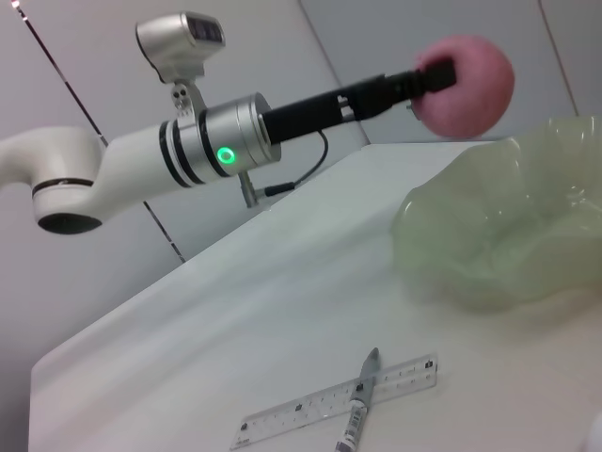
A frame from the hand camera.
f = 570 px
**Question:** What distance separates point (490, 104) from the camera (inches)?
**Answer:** about 14.3 inches

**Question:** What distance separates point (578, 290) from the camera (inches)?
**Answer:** about 14.8 inches

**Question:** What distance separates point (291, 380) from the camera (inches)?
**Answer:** about 17.4 inches

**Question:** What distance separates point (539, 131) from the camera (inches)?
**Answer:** about 19.7 inches

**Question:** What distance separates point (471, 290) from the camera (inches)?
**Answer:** about 15.2 inches

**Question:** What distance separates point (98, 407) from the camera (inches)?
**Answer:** about 22.2 inches

